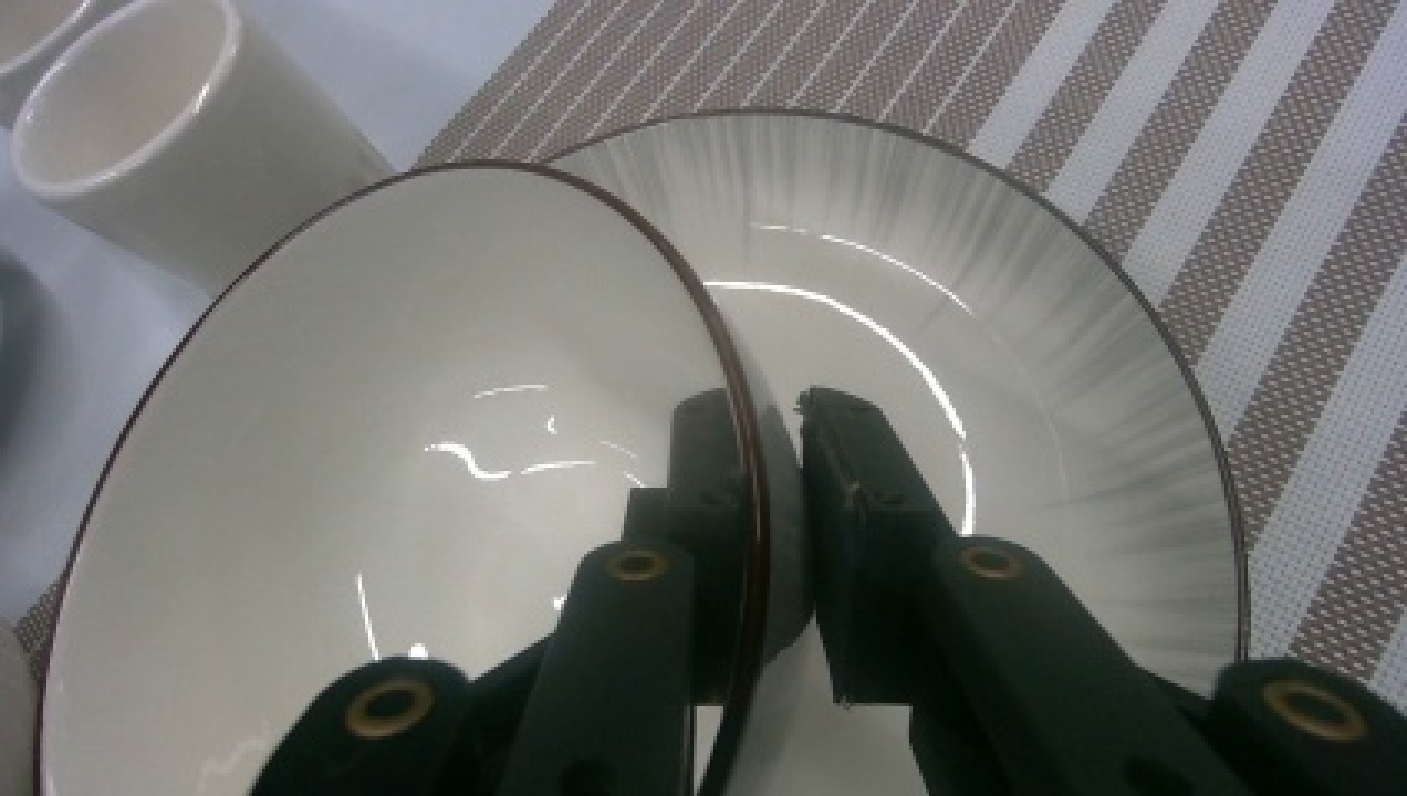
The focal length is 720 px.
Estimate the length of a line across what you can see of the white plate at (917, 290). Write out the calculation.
Real size ≈ 13.5 cm
Edges: (672, 121), (1239, 542)
Size in pixels = √((1239 - 672)² + (542 - 121)²) = 706 px
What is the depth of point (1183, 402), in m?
0.117
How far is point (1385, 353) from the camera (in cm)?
14.1
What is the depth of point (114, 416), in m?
0.222
